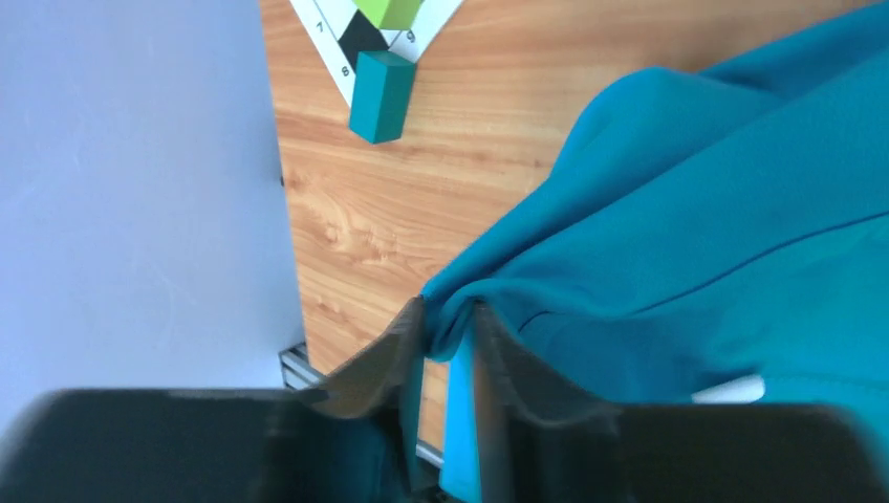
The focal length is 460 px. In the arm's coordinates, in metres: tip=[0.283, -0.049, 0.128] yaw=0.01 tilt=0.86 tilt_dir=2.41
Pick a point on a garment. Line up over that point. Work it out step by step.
Garment: at (680, 271)
Spot straight below the gripper: (597, 233)
Offset right in the picture ≈ 0.054 m
Offset up in the picture ≈ 0.009 m (measured in the arm's xy plane; from this camera angle, the point appears below the landing spot)
Picture right, in the arm's axes = (cos(yaw), sin(yaw)) = (cos(0.01), sin(0.01)) = (1.000, 0.010)
Picture up, in the arm's axes = (-sin(yaw), cos(yaw)) = (-0.010, 1.000)
Move = offset right × picture right + offset up × picture up = 0.054 × (1.000, 0.010) + 0.009 × (-0.010, 1.000) = (0.054, 0.010) m
Goal = tip + move = (0.283, -0.049) + (0.054, 0.010) = (0.337, -0.039) m
Length of the move = √(0.054² + 0.010²) = 0.055 m
Lined up to begin with (within 0.02 m)? 0.055 ≥ 0.02, so no
